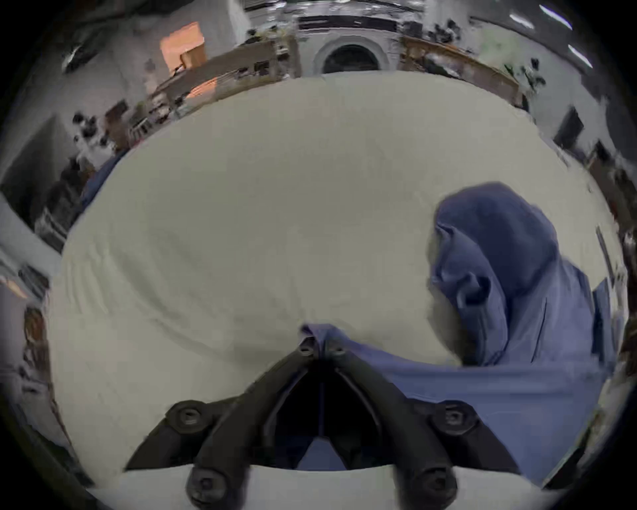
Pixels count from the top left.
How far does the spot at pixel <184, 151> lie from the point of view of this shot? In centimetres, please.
Roughly 27.2 centimetres from the viewpoint.

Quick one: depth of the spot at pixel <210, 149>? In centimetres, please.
Somewhere near 24.9 centimetres.

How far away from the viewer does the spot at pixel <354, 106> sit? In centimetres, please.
It's roughly 25.2 centimetres from the lens.

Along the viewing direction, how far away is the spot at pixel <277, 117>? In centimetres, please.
Roughly 26.3 centimetres.

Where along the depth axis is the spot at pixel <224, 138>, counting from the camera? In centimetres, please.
It's roughly 25.7 centimetres from the lens.

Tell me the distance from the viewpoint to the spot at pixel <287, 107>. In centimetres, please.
It's roughly 27.9 centimetres from the lens.

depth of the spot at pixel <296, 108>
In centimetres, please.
27.0 centimetres or so.

